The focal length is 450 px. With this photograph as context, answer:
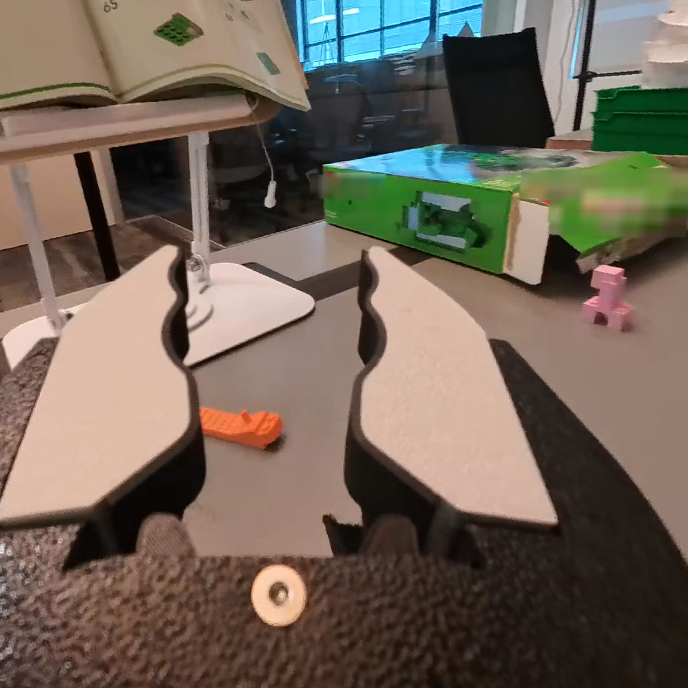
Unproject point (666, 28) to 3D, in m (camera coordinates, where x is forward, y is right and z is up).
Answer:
(0.516, 0.349, 0.352)

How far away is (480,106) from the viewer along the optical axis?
4.354 feet

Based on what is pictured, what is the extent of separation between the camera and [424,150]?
0.59 meters

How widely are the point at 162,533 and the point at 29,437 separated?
2.9 cm

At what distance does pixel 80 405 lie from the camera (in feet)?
0.24

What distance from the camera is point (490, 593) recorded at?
57 mm

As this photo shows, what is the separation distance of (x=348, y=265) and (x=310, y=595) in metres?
0.42

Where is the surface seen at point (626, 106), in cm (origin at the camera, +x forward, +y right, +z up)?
(59.5, 34.8, 30.3)

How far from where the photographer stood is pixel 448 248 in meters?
0.45

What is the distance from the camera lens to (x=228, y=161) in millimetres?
2986

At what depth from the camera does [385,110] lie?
3.70m

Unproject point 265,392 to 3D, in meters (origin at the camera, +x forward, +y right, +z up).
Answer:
(0.280, -0.051, -0.028)

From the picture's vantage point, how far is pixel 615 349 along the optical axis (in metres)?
0.32

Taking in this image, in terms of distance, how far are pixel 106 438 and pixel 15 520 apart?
0.01m

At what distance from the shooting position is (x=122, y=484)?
63 mm
